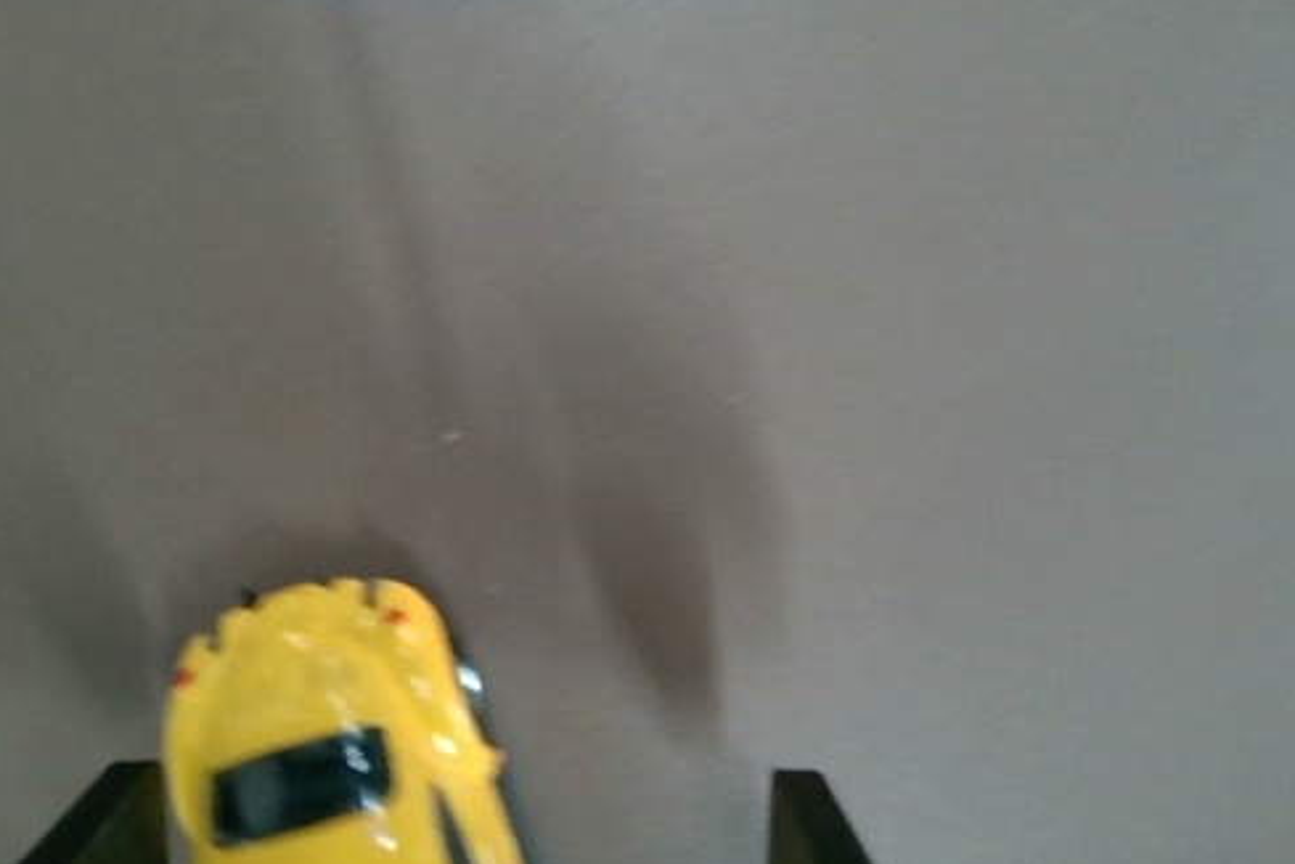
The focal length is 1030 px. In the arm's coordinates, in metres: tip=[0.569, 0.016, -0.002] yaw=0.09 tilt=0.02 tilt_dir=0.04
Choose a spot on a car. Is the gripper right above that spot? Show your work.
Car: at (356, 825)
Where the gripper would land: (476, 790)
Error right in the picture ≈ -0.014 m
Error up in the picture ≈ 0.010 m (as if seen from straight overhead; perspective puts the point's pixel below the landing spot)
Picture right, in the arm's axes = (cos(yaw), sin(yaw)) = (cos(0.09), sin(0.09)) = (0.996, 0.090)
Picture up, in the arm's axes = (-sin(yaw), cos(yaw)) = (-0.090, 0.996)
Move = error right × picture right + error up × picture up = -0.014 × (0.996, 0.090) + 0.010 × (-0.090, 0.996) = (-0.015, 0.009) m
Target = tip + move = (0.569, 0.016) + (-0.015, 0.009) = (0.554, 0.025) m
Length of the move = √((-0.015)² + 0.009²) = 0.017 m
Lined up (within 0.02 m)? 0.017 < 0.02, so yes
